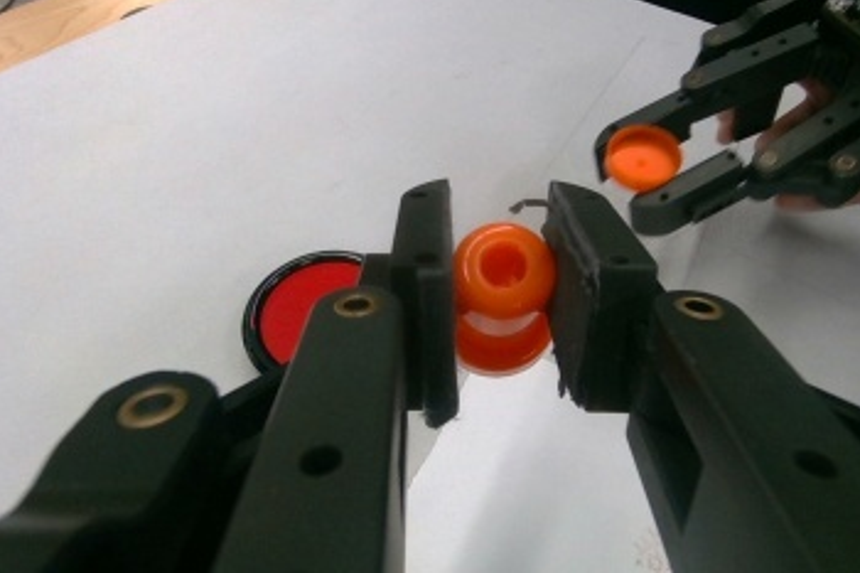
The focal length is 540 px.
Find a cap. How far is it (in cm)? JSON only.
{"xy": [642, 158], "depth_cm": 19.7}
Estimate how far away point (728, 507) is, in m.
0.056
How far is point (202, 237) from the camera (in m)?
0.247
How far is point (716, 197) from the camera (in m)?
0.189
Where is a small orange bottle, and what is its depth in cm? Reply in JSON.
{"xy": [504, 288], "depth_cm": 10.2}
